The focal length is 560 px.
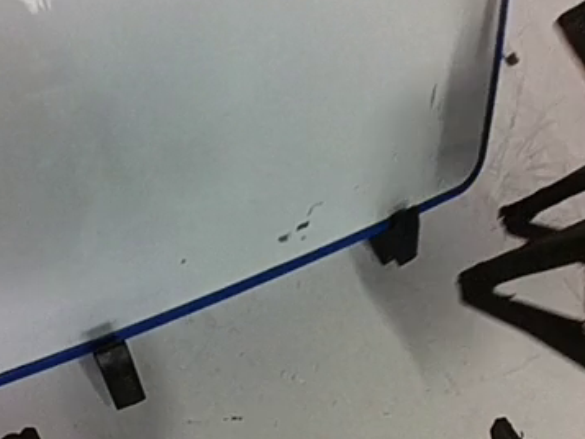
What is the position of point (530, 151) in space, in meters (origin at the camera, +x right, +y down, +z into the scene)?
(0.183, -0.050, 0.400)

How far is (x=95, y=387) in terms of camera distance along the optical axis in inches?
8.78

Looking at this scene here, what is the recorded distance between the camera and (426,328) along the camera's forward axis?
296mm

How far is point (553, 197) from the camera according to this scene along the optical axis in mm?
278

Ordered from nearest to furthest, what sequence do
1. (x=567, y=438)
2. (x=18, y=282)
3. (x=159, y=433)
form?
(x=18, y=282), (x=159, y=433), (x=567, y=438)

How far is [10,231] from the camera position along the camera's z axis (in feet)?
0.546

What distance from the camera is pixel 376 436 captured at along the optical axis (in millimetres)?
257

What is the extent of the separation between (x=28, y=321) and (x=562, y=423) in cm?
29.6

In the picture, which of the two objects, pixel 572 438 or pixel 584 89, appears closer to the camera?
pixel 572 438

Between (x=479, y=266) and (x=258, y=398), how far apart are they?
11.5 cm

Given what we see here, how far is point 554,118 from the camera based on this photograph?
0.434 metres

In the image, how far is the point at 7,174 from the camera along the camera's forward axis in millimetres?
157

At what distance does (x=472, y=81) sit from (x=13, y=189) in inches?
8.49

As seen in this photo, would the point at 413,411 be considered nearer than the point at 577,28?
No

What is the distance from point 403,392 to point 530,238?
0.112 m

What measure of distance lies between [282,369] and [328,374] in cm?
2.3

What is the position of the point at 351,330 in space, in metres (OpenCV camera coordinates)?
(0.030, 0.056, 0.279)

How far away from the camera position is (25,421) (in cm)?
20.5

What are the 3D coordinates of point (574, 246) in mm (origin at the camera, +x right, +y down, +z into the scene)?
(108, 11, 196)

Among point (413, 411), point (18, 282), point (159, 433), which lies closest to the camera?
point (18, 282)

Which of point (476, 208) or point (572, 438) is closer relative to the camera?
point (572, 438)

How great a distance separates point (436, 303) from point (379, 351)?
4.9 centimetres

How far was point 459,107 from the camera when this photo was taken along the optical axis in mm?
269
